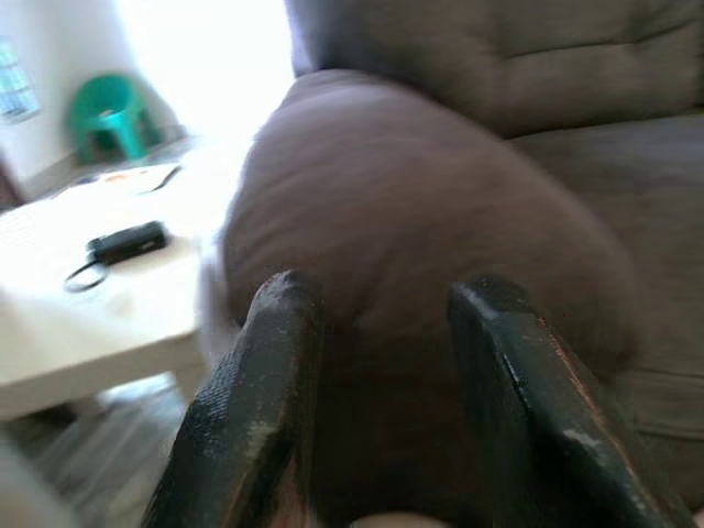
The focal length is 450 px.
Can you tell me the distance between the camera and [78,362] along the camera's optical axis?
491 mm

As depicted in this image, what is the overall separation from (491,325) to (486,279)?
0.022m

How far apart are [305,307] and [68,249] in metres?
0.810

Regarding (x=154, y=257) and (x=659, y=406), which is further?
(x=154, y=257)

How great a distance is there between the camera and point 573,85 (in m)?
0.775

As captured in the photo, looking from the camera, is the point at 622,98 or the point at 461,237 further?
the point at 622,98

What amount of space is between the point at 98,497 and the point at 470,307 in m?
0.877

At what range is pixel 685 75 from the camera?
804 mm

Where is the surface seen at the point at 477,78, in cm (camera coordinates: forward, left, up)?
(74.2, -20.9, 30.5)

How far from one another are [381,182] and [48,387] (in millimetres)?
472

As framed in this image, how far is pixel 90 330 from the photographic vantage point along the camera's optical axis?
0.536 m

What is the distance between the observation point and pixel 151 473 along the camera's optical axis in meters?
0.756

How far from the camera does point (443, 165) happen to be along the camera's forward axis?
0.259 metres

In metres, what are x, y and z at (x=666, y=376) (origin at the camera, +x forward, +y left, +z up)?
(0.309, -0.219, -0.081)

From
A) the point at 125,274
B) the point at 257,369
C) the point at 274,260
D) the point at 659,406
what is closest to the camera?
the point at 257,369

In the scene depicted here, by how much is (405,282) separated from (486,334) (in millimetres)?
143

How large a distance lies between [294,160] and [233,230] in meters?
0.062

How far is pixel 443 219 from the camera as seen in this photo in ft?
0.739

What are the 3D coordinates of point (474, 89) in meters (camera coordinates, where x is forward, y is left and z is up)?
(0.743, -0.204, 0.287)

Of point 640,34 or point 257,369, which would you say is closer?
point 257,369

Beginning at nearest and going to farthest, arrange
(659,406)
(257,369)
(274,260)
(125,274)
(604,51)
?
(257,369) → (274,260) → (659,406) → (125,274) → (604,51)

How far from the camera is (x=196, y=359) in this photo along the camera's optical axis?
0.521 metres

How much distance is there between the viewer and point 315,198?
23.7 centimetres
